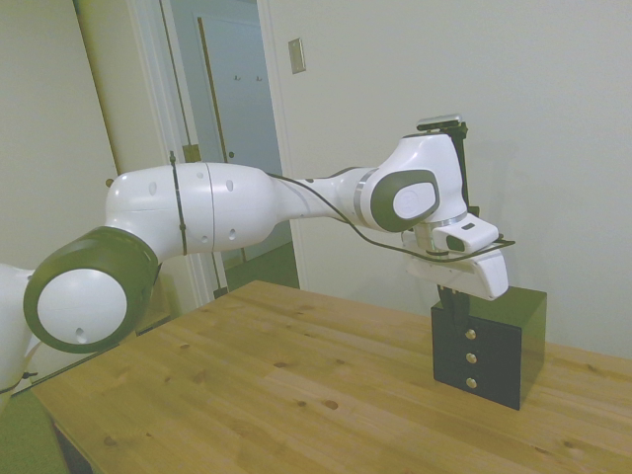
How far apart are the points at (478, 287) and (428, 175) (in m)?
0.187
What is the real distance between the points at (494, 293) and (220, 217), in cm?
39.4
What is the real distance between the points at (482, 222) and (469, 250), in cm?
6.2
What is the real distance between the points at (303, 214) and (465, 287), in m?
0.275
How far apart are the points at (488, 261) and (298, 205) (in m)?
0.285
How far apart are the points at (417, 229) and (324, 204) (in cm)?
15.2
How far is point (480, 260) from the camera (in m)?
0.549
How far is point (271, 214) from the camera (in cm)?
47.1
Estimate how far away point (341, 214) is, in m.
0.630
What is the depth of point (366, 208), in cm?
54.5
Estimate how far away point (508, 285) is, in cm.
56.5
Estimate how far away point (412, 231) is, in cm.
69.9
